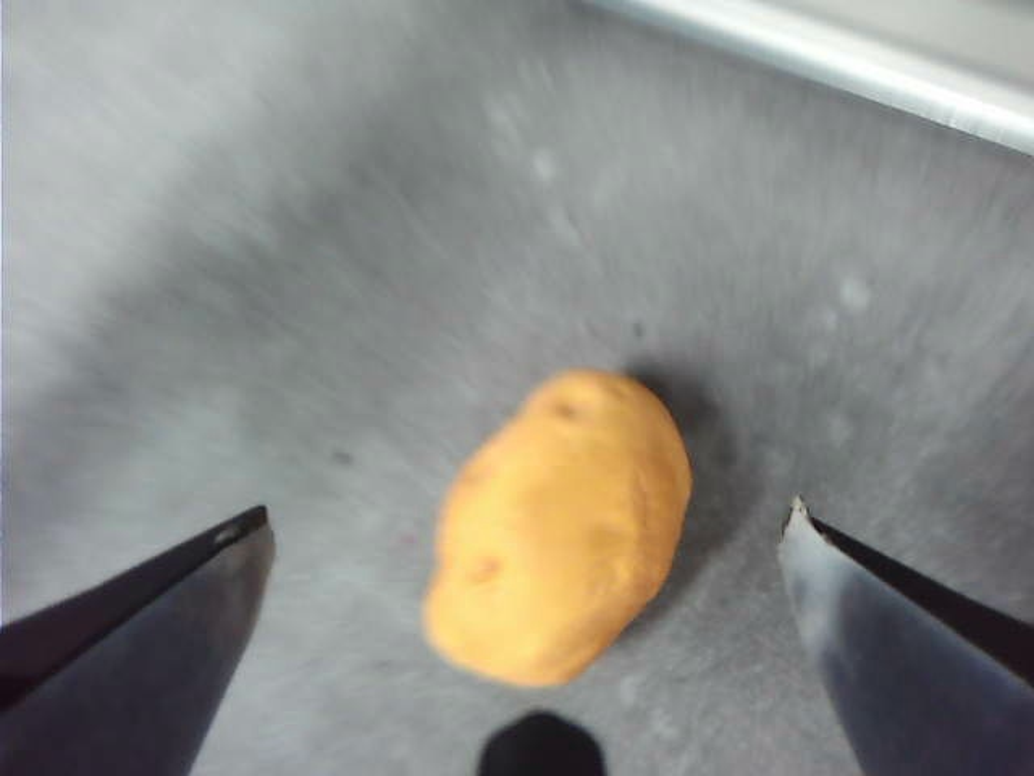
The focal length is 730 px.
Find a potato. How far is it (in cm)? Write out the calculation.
Location: (561, 516)
Edges: (446, 655), (666, 410)
Size in the image = sqrt((666 - 446)^2 + (655 - 410)^2) = 329 px
True size ≈ 9.1 cm
Depth = focal length * true size / size in the image = 730 * 9.1 / 329 = 20.2 cm
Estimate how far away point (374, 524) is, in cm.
26.7
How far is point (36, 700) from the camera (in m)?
0.075
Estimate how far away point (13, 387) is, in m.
0.350
